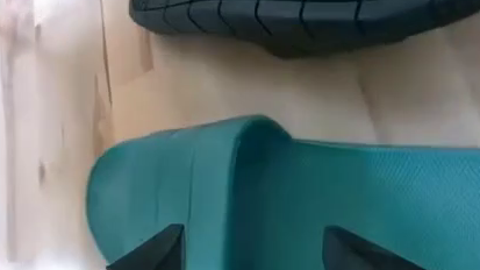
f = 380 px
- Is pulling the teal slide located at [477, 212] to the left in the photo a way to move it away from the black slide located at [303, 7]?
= no
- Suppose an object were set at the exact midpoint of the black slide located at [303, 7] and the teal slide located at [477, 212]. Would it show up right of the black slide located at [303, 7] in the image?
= yes
